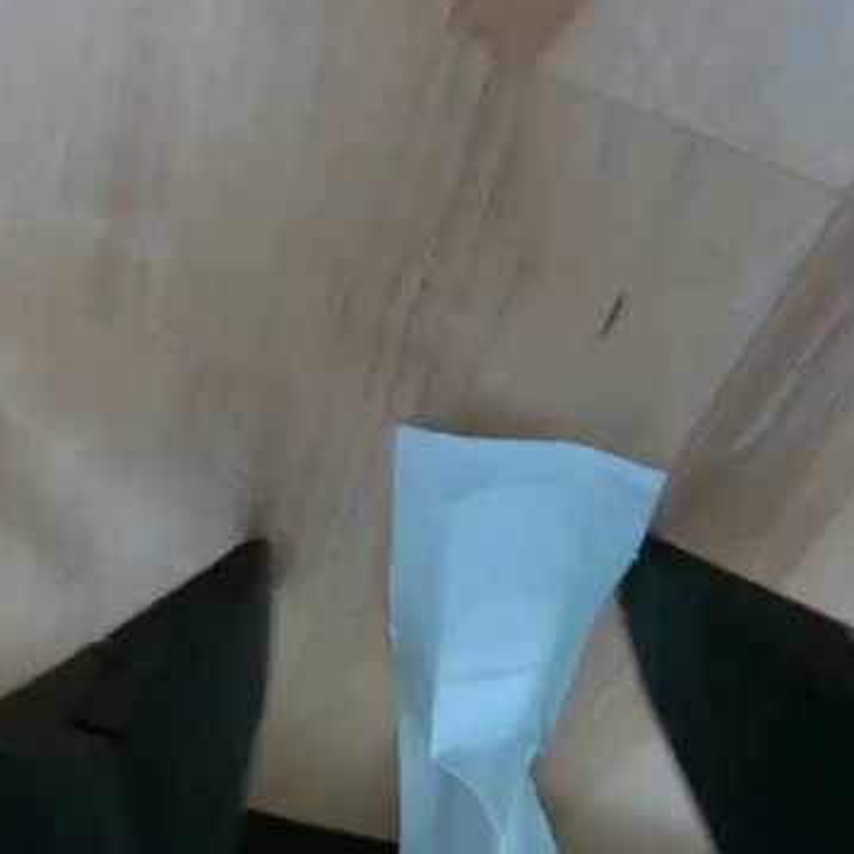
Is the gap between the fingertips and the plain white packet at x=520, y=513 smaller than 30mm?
yep

